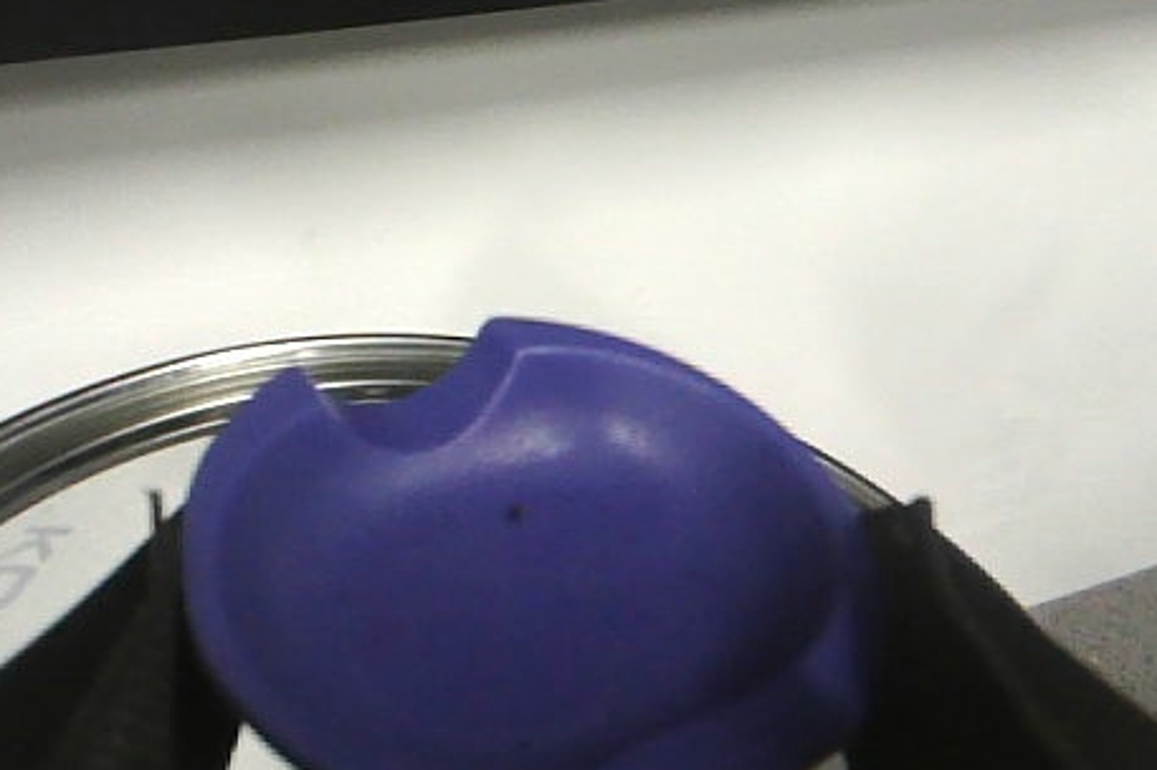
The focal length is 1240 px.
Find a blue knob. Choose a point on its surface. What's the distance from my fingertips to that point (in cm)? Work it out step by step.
Where the fingertips would meet: pixel (551, 590), depth ≈ 11.6 cm
Blue knob: pixel (545, 601), depth ≈ 11.1 cm
Forward = object depth - fingertip depth = 11.1 - 11.6 = -0.5 cm
Right of the fingertips ≈ -0.1 cm
Down from the fingertips ≈ 0.0 cm
Total distance = √(forward² + right² + down²) = √((-0.5)² + (-0.1)² + 0.0²) = 0.5 cm
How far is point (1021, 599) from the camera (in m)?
0.530
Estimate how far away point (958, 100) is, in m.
0.423
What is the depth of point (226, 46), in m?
0.324
